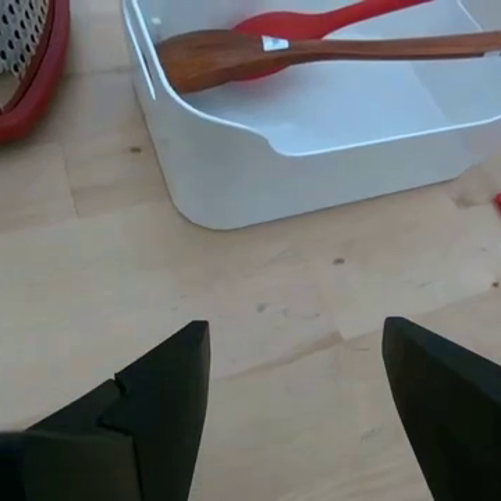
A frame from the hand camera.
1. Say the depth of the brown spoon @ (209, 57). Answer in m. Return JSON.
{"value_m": 0.231}
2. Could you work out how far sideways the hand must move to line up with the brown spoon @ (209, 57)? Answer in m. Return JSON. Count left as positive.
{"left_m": 0.032}
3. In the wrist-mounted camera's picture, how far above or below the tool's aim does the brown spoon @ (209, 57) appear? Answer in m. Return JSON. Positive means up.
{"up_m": 0.072}
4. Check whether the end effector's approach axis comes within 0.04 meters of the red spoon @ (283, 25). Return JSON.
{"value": false}
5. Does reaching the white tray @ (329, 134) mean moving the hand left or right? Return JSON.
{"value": "right"}
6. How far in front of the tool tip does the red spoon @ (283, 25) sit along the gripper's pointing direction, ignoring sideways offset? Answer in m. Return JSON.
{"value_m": 0.172}
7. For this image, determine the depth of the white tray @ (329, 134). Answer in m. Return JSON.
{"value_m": 0.262}
